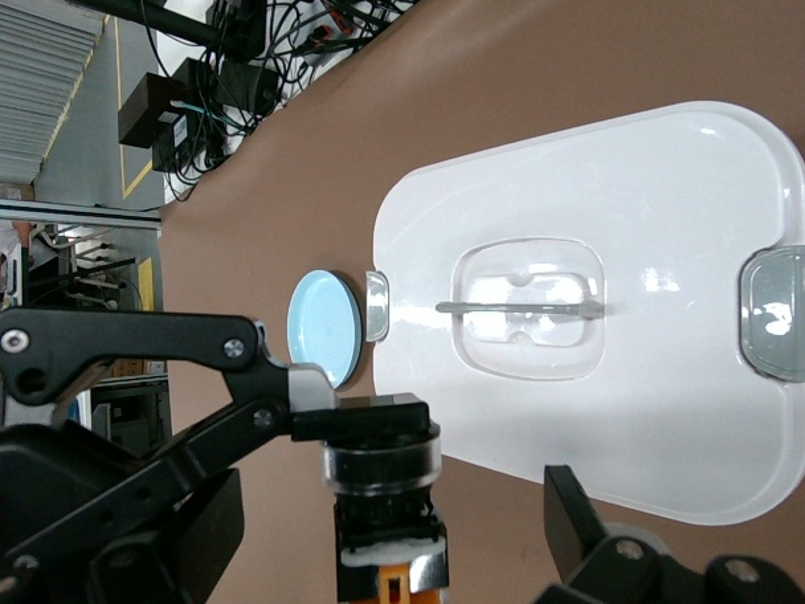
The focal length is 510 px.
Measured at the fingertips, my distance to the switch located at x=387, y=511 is 12 millimeters.
